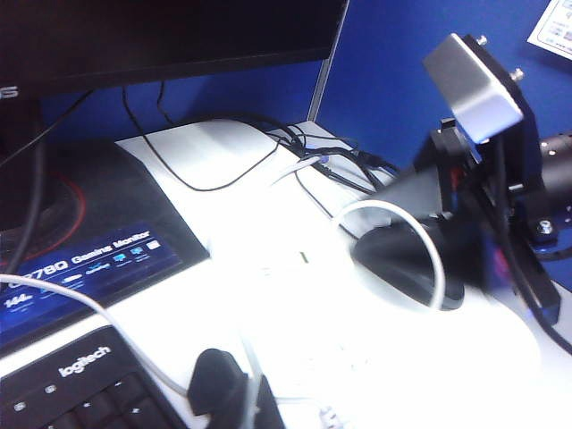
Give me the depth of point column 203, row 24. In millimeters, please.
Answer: roughly 307mm
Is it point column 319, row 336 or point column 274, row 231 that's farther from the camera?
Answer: point column 274, row 231
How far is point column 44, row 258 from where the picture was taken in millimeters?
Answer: roughly 317mm
